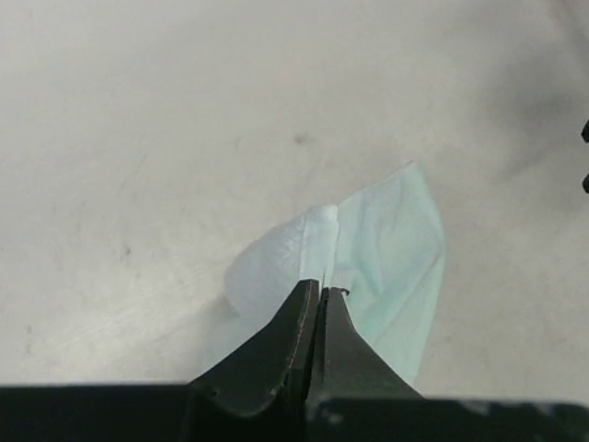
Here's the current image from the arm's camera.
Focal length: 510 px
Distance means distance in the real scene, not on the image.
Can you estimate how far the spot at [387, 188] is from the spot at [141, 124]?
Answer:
~9.6 inches
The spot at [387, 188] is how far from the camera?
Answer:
The camera is 20.5 inches from the spot at [387, 188].
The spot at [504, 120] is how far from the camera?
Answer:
Somewhere near 22.6 inches.
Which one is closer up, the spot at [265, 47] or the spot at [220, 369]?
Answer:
It's the spot at [220, 369].
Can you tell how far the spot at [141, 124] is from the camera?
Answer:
I'd estimate 18.8 inches.
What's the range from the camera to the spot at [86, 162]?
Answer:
It's roughly 18.1 inches from the lens.
